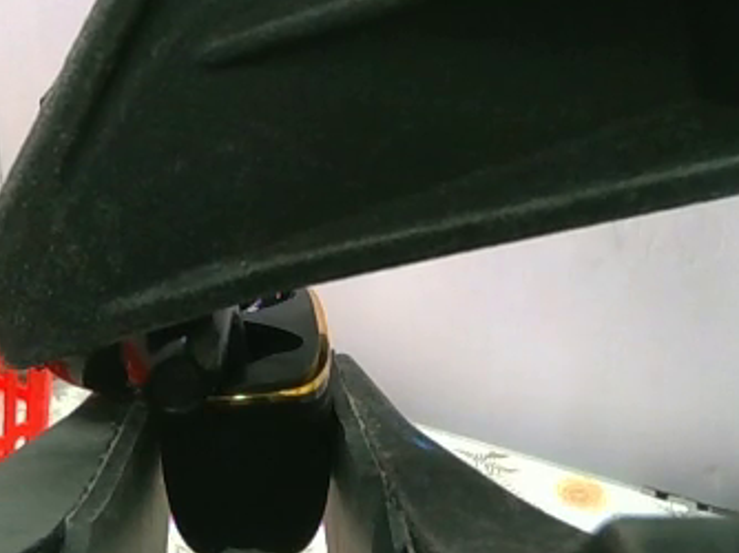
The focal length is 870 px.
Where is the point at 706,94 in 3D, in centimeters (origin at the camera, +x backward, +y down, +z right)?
(-8.6, -1.7, 3.2)

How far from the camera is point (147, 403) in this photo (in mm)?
108

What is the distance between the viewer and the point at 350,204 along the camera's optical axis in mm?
84

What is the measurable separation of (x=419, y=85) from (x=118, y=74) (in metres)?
0.028

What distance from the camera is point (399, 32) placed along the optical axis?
0.079 metres

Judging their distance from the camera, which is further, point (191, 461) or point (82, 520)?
point (191, 461)

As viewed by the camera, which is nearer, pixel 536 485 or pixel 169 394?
pixel 169 394

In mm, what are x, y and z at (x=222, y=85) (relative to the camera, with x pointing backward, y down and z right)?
(-78, -17, -13)

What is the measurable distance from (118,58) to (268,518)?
61mm

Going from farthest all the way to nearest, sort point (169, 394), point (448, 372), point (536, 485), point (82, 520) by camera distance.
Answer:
1. point (448, 372)
2. point (536, 485)
3. point (169, 394)
4. point (82, 520)

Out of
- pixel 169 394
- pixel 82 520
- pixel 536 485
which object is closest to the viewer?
pixel 82 520

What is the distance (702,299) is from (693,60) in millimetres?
624

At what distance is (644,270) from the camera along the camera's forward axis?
26.66 inches

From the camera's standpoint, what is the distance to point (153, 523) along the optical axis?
10.6 cm

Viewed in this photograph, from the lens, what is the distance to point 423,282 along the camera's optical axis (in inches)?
29.26

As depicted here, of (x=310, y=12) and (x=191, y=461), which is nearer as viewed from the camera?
(x=310, y=12)

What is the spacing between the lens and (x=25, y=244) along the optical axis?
3.12 inches

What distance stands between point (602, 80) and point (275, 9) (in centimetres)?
3.2

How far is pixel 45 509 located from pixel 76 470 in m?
0.011

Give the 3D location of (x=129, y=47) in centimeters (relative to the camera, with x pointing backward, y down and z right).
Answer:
(-7.5, -2.0, -2.1)

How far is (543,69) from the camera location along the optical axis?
0.272ft

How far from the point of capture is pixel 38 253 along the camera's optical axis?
80 mm
